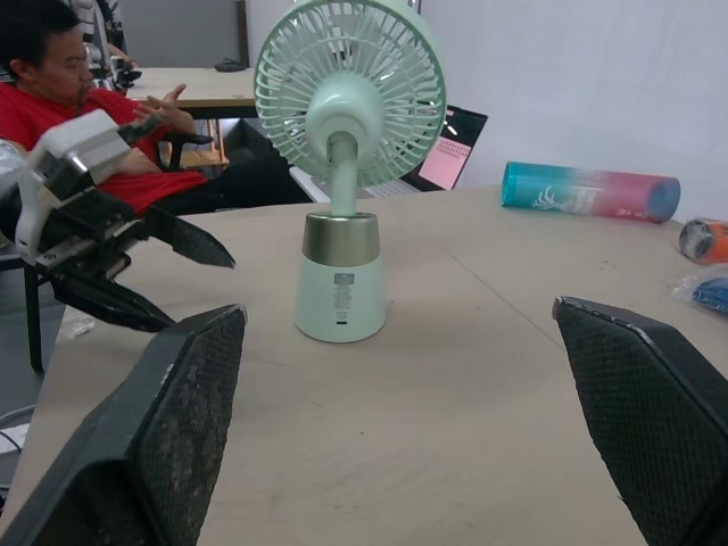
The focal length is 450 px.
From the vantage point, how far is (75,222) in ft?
0.950

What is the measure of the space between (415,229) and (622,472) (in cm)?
50.8

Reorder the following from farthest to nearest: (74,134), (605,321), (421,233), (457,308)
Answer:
(421,233) > (457,308) > (74,134) > (605,321)

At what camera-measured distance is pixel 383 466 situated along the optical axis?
0.870 ft

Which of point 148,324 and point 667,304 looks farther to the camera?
point 667,304

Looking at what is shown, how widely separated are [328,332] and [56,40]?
102.3 cm

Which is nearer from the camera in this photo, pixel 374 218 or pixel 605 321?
pixel 605 321

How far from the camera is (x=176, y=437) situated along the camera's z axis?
2.56 inches

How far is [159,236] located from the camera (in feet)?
1.149

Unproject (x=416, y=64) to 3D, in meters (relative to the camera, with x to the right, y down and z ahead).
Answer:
(0.034, -0.142, 0.306)

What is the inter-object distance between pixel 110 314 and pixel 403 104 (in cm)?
24.5

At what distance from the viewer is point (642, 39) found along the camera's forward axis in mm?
787

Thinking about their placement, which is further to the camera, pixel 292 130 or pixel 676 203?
pixel 676 203

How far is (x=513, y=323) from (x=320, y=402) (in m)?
0.192

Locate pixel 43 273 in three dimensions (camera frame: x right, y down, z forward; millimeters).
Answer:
(-207, 1, 284)

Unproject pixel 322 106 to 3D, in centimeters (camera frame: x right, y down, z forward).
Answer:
(-2.9, -10.8, 29.2)

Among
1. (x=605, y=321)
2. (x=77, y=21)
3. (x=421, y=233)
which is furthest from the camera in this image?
(x=77, y=21)

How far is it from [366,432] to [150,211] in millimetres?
233

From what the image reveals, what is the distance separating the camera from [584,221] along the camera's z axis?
63.0cm

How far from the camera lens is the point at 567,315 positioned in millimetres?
99

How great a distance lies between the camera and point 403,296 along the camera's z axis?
0.431 meters

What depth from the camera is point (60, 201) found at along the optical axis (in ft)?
0.910

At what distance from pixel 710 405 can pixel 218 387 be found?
0.077 meters
